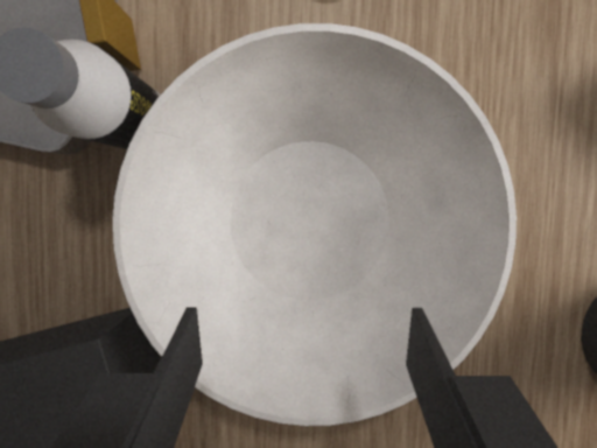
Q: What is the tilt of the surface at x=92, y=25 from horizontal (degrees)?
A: around 0 deg
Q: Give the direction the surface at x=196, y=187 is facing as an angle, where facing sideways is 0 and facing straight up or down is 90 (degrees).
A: around 37 deg
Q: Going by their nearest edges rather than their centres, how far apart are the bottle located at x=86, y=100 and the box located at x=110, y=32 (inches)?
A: around 0.3 inches
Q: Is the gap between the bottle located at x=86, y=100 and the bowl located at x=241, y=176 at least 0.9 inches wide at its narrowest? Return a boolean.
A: false
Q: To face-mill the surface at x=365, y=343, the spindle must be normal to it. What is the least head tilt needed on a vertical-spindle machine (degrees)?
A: around 55 deg
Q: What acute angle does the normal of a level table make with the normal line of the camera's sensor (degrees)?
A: around 5 deg
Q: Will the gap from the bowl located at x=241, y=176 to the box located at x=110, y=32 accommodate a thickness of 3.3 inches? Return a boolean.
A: false
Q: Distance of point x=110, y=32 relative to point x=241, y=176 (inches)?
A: around 4.6 inches
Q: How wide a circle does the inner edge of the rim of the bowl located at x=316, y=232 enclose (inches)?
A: around 8.3 inches
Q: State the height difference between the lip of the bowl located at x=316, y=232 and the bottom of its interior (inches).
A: around 2.9 inches
